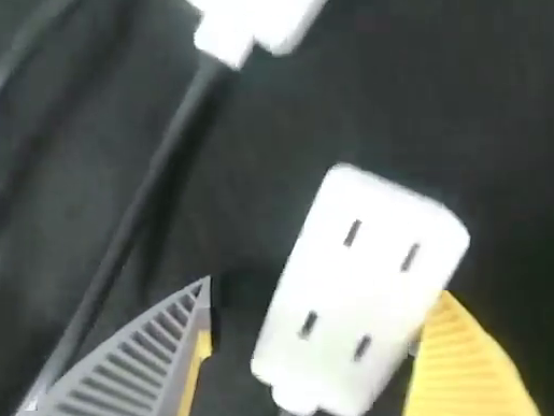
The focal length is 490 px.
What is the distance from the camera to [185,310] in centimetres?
10.7

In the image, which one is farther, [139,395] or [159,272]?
[159,272]

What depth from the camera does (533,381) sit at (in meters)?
0.112

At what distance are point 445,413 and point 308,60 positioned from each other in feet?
0.235

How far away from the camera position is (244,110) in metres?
0.107

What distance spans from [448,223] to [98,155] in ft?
0.248

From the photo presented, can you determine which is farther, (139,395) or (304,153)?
(304,153)

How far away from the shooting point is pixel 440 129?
0.105 metres

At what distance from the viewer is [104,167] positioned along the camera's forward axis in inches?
4.27

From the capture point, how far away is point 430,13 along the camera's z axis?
0.102m

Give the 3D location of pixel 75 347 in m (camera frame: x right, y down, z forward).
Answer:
(-0.048, 0.033, 0.113)

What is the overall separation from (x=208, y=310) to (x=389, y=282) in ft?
0.132

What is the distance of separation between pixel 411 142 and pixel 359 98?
0.014m

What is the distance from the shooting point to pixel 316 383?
10.1 cm

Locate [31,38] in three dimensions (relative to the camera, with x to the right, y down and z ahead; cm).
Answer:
(-5.2, -3.6, 10.2)

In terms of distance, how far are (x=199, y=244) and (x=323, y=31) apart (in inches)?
2.11

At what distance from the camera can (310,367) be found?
10.2 centimetres

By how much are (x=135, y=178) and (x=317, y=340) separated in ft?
0.176

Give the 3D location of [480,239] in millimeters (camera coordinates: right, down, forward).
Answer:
(43, 7, 108)

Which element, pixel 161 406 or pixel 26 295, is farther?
pixel 26 295

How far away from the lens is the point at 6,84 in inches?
4.15
